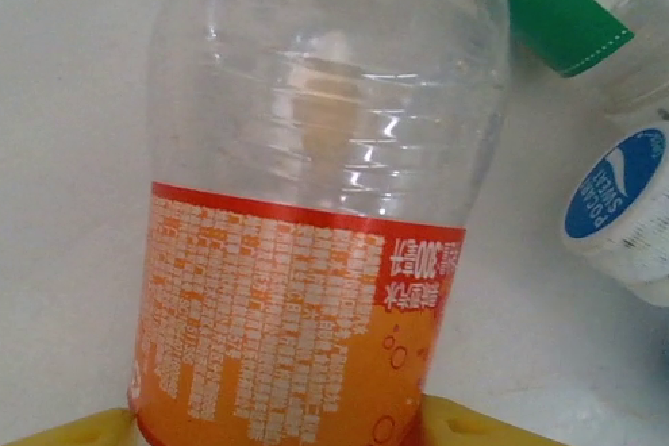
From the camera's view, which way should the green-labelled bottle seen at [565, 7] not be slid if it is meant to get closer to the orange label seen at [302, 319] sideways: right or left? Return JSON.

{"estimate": "right"}

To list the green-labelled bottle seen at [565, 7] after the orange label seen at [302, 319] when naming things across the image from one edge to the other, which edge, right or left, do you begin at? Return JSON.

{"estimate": "left"}

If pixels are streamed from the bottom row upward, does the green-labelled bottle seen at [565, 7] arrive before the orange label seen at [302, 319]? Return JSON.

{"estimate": "no"}

